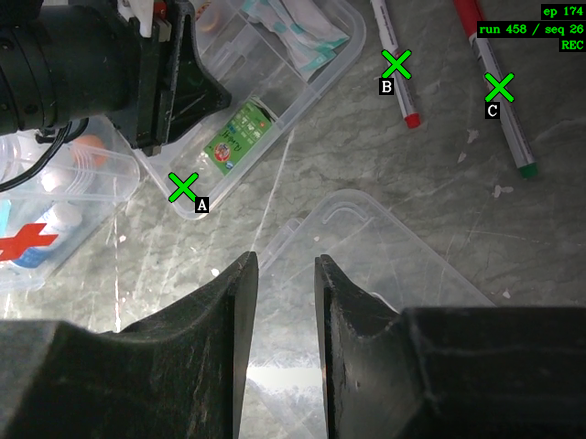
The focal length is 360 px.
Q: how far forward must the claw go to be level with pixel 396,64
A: 16.0 centimeters ahead.
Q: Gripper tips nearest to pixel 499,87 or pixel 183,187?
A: Closest is pixel 499,87.
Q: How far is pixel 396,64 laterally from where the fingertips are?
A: Best guess: 7.0 centimeters to the right.
